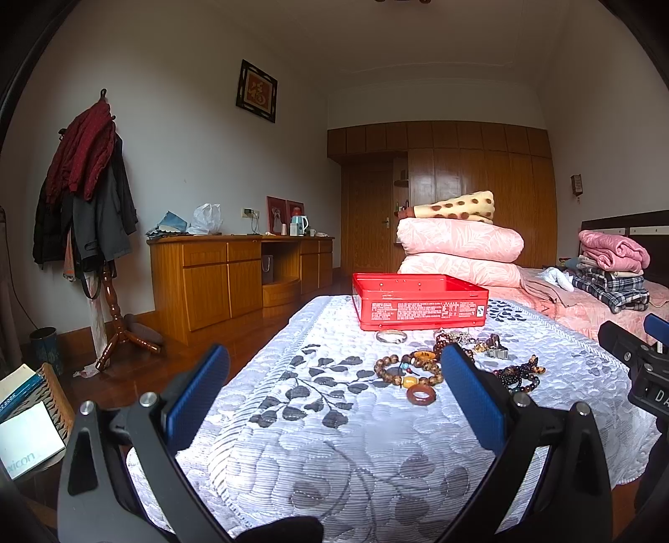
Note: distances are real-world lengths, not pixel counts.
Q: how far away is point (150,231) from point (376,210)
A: A string stretched from point (376,210) to point (150,231) would measure 3.55 metres.
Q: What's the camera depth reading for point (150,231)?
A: Judging by eye, point (150,231) is 1.39 metres from the camera.
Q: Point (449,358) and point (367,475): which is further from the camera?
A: Between point (449,358) and point (367,475), the more distant from the lens is point (367,475).
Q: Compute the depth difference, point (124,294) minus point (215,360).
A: Measured from the camera, point (124,294) sits behind point (215,360) by 1.25 metres.
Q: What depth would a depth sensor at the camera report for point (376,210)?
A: The distance between the lens and point (376,210) is 4.25 metres.
